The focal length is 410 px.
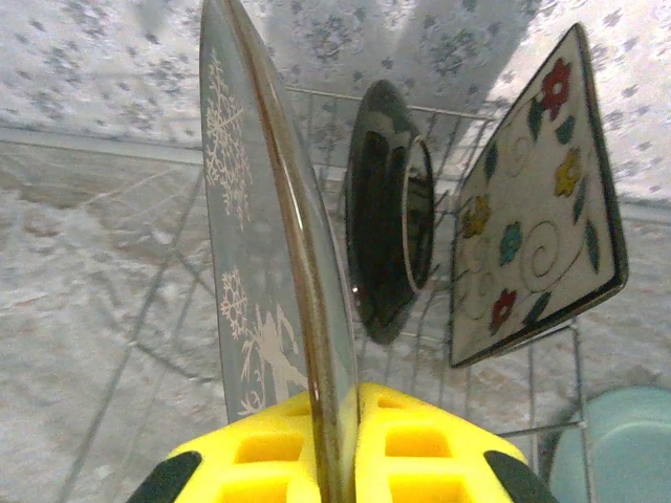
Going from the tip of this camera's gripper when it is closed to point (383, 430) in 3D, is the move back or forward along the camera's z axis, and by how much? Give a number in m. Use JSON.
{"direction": "back", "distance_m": 0.023}

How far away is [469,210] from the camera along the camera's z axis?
0.43 metres

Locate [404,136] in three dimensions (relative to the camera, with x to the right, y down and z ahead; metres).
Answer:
(0.050, -0.085, 0.303)

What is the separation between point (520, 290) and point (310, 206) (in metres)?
0.27

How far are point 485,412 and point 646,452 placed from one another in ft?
0.48

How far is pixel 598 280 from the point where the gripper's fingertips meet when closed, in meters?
0.18

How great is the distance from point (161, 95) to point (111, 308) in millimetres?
243

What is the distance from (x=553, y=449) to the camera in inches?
14.69

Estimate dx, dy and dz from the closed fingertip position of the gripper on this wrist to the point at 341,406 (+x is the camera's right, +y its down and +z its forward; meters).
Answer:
(0.000, -0.012, -0.031)

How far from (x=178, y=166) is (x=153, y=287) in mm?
163

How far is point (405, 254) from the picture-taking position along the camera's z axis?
0.970ft

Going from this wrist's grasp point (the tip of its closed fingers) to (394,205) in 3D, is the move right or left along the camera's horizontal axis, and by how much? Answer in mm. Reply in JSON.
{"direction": "right", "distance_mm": 39}

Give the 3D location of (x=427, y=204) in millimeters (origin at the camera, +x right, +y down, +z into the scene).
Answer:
(86, -45, 392)

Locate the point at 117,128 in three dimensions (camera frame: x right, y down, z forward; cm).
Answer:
(-28.1, -15.9, 52.1)

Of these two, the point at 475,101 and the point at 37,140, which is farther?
the point at 37,140

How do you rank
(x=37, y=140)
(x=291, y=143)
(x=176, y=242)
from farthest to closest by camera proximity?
(x=37, y=140)
(x=176, y=242)
(x=291, y=143)

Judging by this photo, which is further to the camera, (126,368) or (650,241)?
(650,241)

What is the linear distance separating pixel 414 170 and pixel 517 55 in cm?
14.5

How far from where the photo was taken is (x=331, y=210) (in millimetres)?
482

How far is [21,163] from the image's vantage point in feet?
1.65

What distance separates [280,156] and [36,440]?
43.6 cm

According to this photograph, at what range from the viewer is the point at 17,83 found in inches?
18.66

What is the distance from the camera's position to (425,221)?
38.8cm

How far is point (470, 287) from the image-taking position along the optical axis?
1.245 feet

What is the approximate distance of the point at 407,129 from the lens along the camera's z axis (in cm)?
31.3

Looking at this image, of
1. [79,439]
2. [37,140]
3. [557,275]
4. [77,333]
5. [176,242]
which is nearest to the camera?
[557,275]

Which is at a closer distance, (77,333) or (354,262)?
(354,262)
